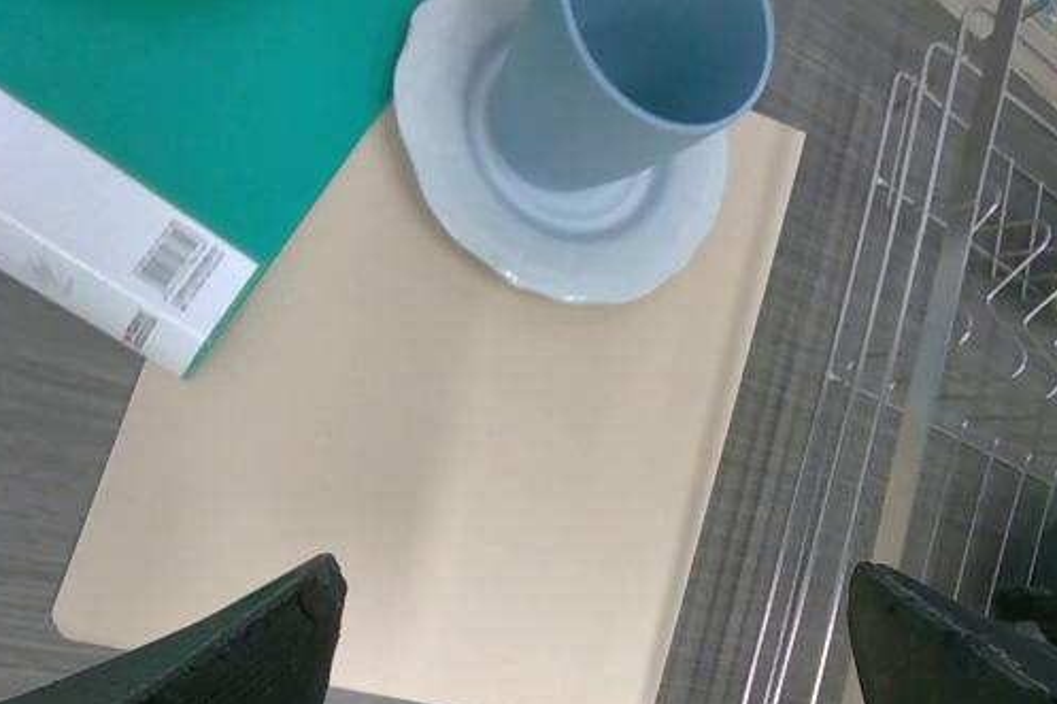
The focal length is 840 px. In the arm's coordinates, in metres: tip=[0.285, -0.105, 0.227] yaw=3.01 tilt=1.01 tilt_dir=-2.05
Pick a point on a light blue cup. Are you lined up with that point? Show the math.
Light blue cup: pixel (632, 60)
Where the gripper would land if it went straight down: (357, 545)
Error right in the image ≈ 0.089 m
Error up in the image ≈ 0.189 m
Image right, in the arm's axes = (cos(yaw), sin(yaw)) = (cos(3.01), sin(3.01)) = (-0.991, 0.131)
Image up, in the arm's axes = (-sin(yaw), cos(yaw)) = (-0.131, -0.991)
Move = error right × image right + error up × image up = 0.089 × (-0.991, 0.131) + 0.189 × (-0.131, -0.991) = (-0.113, -0.176) m
New position = tip + move = (0.285, -0.105) + (-0.113, -0.176) = (0.172, -0.281) m
Length of the move = √((-0.113)² + (-0.176)²) = 0.209 m
Lined up (within 0.02 m)? 0.209 ≥ 0.02, so no
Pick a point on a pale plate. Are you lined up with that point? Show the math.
Pale plate: pixel (605, 245)
Where the gripper would land if it went straight down: (357, 545)
Error right in the image ≈ 0.097 m
Error up in the image ≈ 0.127 m
Image right, in the arm's axes = (cos(yaw), sin(yaw)) = (cos(3.01), sin(3.01)) = (-0.991, 0.131)
Image up, in the arm's axes = (-sin(yaw), cos(yaw)) = (-0.131, -0.991)
Move = error right × image right + error up × image up = 0.097 × (-0.991, 0.131) + 0.127 × (-0.131, -0.991) = (-0.113, -0.113) m
New position = tip + move = (0.285, -0.105) + (-0.113, -0.113) = (0.172, -0.218) m
Length of the move = √((-0.113)² + (-0.113)²) = 0.160 m
Lined up (within 0.02 m)? 0.160 ≥ 0.02, so no
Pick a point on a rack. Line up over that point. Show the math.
Rack: pixel (972, 422)
Where the gripper would land if it went straight down: (357, 545)
Error right in the image ≈ 0.360 m
Error up in the image ≈ 0.068 m
Image right, in the arm's axes = (cos(yaw), sin(yaw)) = (cos(3.01), sin(3.01)) = (-0.991, 0.131)
Image up, in the arm's axes = (-sin(yaw), cos(yaw)) = (-0.131, -0.991)
Move = error right × image right + error up × image up = 0.360 × (-0.991, 0.131) + 0.068 × (-0.131, -0.991) = (-0.366, -0.020) m
New position = tip + move = (0.285, -0.105) + (-0.366, -0.020) = (-0.081, -0.125) m
Length of the move = √((-0.366)² + (-0.020)²) = 0.367 m
Lined up before moving (within 0.02 m)? 0.367 ≥ 0.02, so no
